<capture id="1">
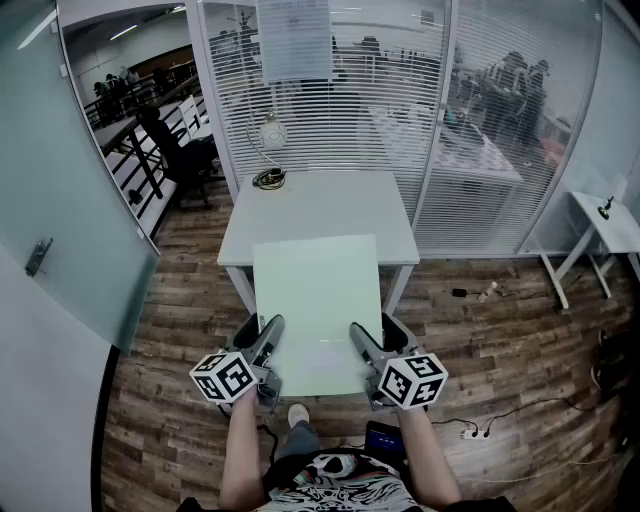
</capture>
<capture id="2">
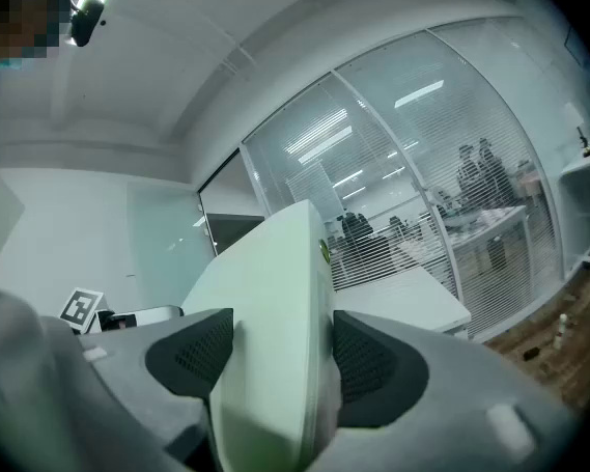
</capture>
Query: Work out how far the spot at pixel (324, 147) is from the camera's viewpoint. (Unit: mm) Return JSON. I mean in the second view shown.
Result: {"result_mm": 1045}
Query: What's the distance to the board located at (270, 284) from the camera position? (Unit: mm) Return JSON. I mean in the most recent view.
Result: {"result_mm": 104}
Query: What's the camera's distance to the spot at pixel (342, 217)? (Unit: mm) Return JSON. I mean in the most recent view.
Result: {"result_mm": 1040}
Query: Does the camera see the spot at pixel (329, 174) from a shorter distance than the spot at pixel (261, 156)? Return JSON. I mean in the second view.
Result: {"result": true}
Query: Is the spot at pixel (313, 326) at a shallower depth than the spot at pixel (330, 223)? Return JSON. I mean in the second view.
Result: {"result": true}
